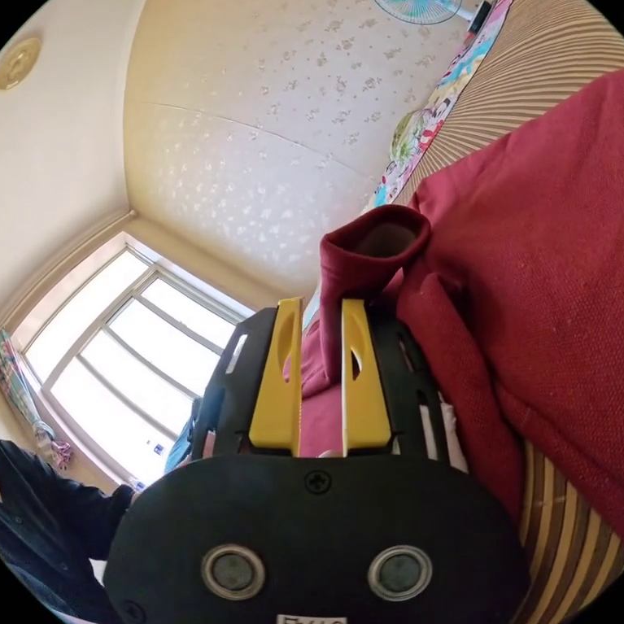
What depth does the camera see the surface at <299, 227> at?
The distance between the camera and the surface at <299, 227> comes out to 1.82 metres.
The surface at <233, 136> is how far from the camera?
Measured from the camera, the surface at <233, 136> is 1.41 metres away.
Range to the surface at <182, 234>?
The distance between the camera and the surface at <182, 234> comes out to 2.40 metres.
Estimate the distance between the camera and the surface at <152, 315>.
In this image, the depth of the surface at <152, 315> is roughly 2.18 metres.
